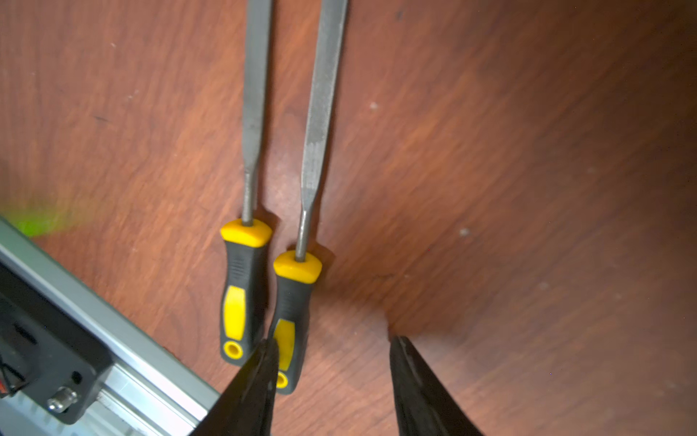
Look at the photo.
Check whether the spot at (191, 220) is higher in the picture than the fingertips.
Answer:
yes
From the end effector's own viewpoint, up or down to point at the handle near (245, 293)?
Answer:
up
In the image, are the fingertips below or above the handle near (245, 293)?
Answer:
below
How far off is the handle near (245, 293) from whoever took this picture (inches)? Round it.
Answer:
4 in
